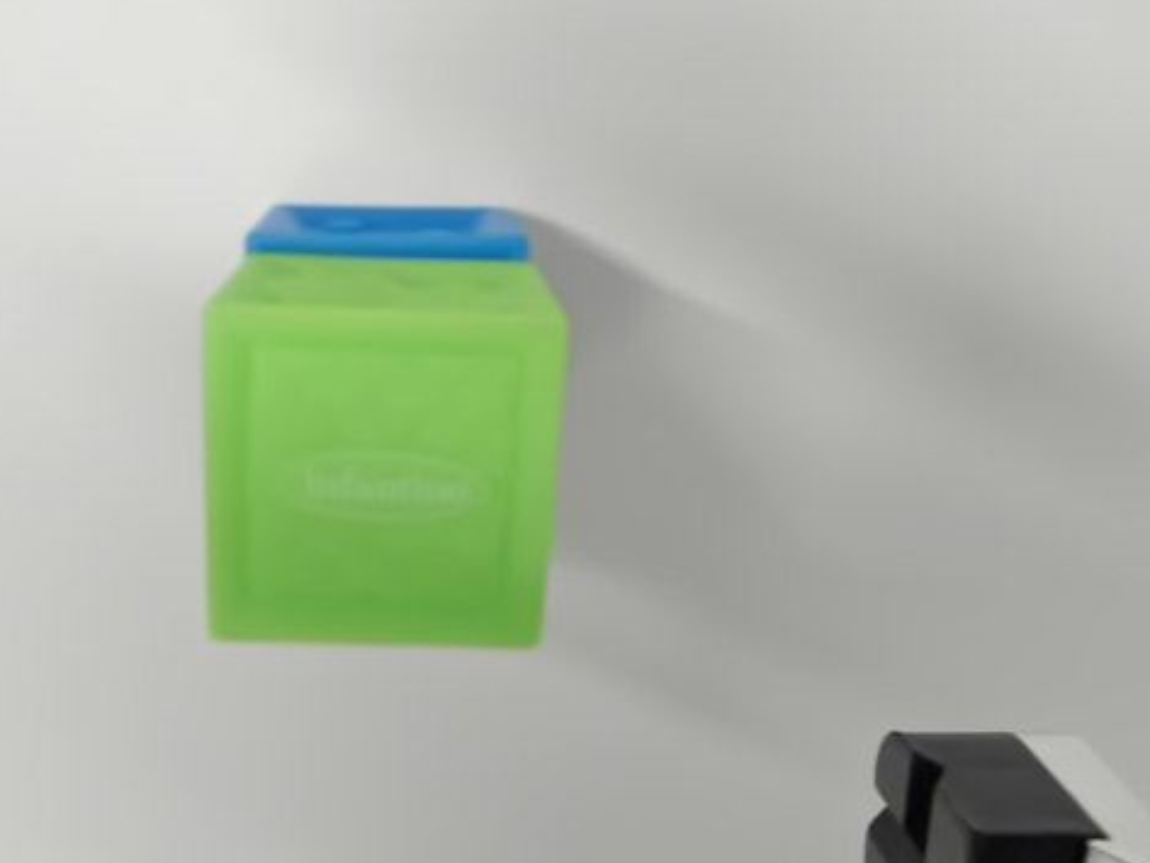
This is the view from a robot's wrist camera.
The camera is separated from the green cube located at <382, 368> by 0.182 meters.
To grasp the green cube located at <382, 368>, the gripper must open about 0.052 meters.
